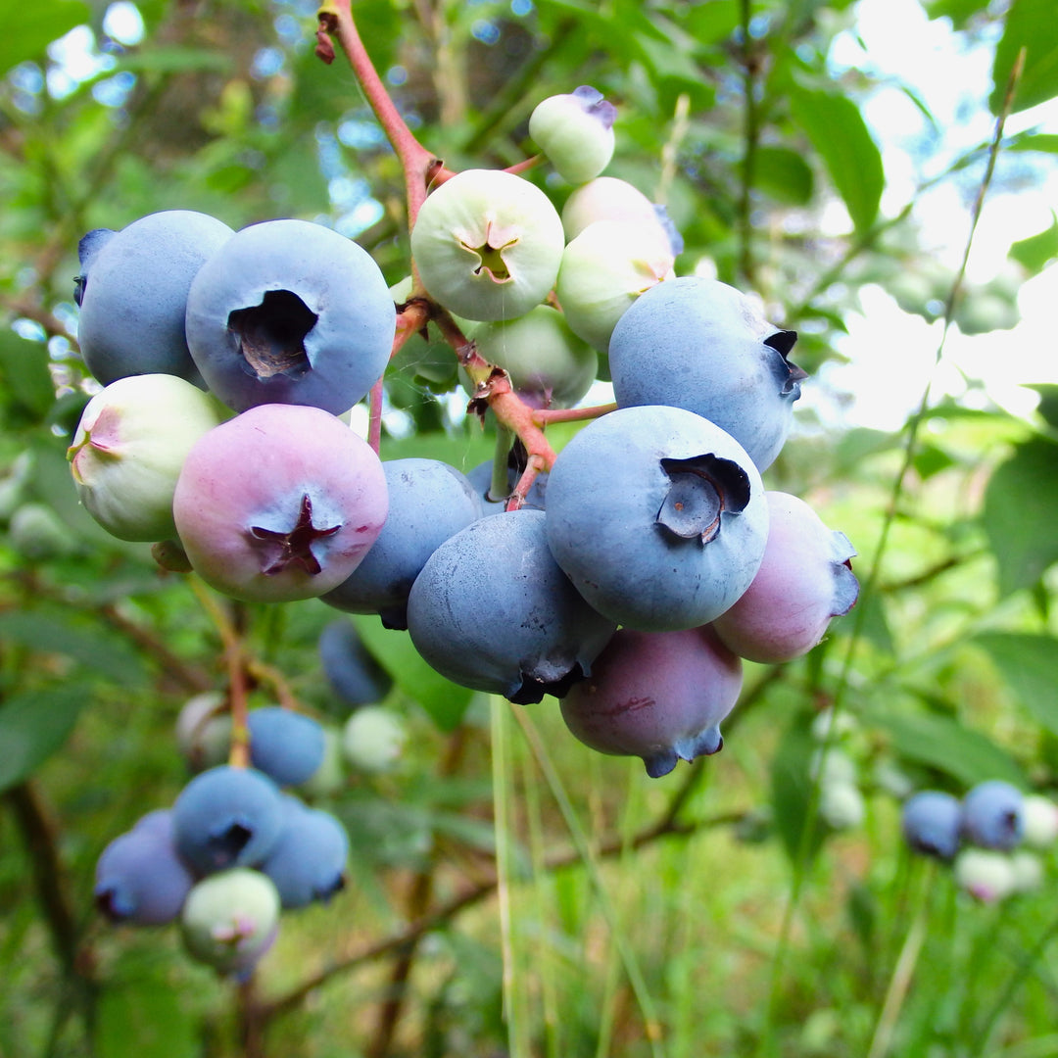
Q1. What's the 3D distance the ripe blue blueberry at (x=657, y=518) to the blueberry calyx at (x=701, y=495), in cm?
A1. approx. 0.3 centimeters

Q2. Longest visible extent of the unripe green blueberry at (x=136, y=451), in cm?
A2. approx. 1.2 centimeters

Q3. Give your best guess for how wide the ripe blue blueberry at (x=657, y=518) is. (in cm)
A3. approx. 1.5 centimeters

Q4. With the gripper opened to 10 centimeters, will the blueberry cluster at (x=430, y=530) fit between the fingers? Return a boolean.
A4. true

Q5. Find the distance between the blueberry cluster at (x=430, y=530) and the unripe green blueberry at (x=136, y=451). (in cm)
A5. approx. 2.1 centimeters

